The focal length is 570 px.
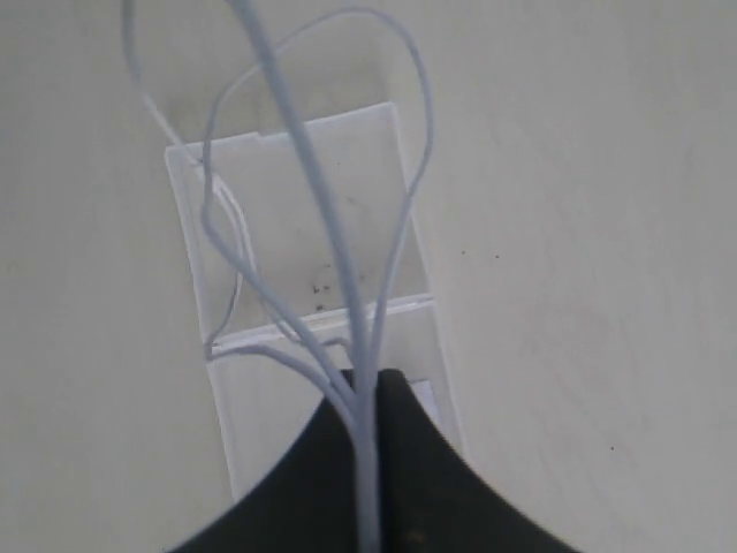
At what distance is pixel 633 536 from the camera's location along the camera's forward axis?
26.8 cm

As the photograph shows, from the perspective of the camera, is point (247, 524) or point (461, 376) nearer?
point (247, 524)

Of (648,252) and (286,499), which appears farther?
(648,252)

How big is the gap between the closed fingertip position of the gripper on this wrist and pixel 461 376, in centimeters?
16.3

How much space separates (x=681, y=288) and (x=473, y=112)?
132mm

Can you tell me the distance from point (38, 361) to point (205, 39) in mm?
177

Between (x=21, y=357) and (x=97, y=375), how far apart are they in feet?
0.124

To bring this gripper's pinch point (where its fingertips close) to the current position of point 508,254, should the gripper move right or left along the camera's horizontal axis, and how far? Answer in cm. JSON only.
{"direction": "right", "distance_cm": 7.0}

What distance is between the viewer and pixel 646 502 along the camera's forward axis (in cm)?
26.9

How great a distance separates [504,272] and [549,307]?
0.089ft

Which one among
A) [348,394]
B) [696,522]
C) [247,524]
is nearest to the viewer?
[247,524]

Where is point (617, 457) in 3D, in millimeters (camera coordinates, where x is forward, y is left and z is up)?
(271, -119, -97)

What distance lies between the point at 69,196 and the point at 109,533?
16.2cm

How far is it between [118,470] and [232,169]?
15.4 centimetres

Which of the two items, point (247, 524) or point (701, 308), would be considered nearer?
point (247, 524)

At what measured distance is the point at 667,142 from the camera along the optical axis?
0.923ft

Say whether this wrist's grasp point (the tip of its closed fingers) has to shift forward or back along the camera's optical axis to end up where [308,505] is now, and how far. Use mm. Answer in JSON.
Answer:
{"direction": "back", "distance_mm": 50}

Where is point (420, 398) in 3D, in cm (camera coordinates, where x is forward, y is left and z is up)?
(27.2, -2.6, -6.9)

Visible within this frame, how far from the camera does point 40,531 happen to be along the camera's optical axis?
0.271 metres

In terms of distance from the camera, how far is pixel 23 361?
27.6 centimetres

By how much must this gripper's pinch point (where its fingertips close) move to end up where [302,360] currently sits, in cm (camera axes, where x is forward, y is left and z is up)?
(15.4, 3.1, -1.9)

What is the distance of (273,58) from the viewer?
0.285 m

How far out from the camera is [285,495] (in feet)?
0.237

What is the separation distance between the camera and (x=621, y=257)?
0.910ft

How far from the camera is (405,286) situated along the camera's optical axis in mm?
276

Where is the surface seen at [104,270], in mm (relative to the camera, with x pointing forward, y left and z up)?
(278, 128, -8)

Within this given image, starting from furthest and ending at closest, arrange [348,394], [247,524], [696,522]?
[696,522], [348,394], [247,524]
